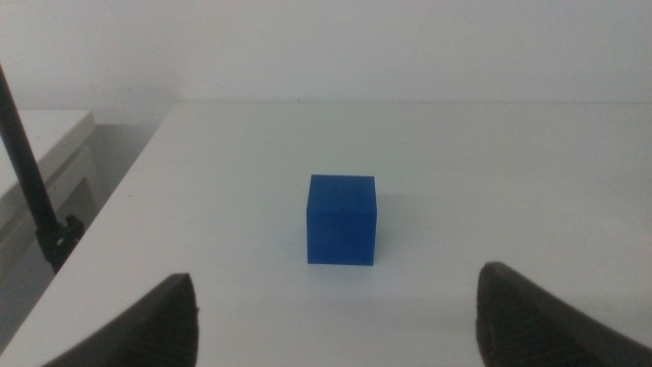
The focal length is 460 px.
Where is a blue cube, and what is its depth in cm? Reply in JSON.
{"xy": [340, 212], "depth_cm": 32.4}
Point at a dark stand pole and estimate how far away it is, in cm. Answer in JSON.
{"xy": [57, 236], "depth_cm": 47.1}
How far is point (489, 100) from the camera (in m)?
0.62
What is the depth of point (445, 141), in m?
0.53
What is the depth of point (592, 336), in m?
0.08
